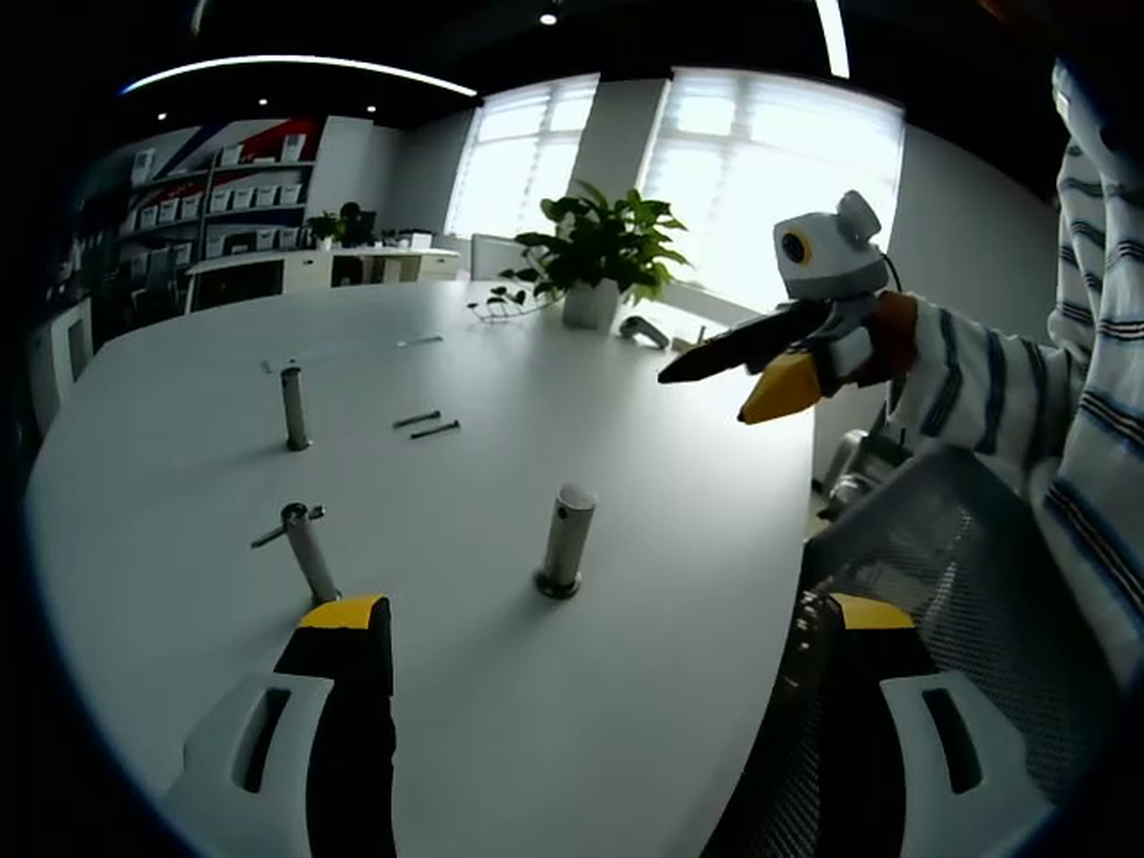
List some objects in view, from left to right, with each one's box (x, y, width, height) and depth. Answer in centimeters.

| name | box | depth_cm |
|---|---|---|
| metal cylindrical pin | [281, 366, 32, 86] | 21.3 |
| metal cylindrical pin | [281, 502, 59, 102] | 11.5 |
| green potted plant | [306, 211, 39, 39] | 209.7 |
| green potted plant | [500, 182, 190, 150] | 76.6 |
| metal cylindrical pin | [534, 484, 63, 115] | 19.6 |

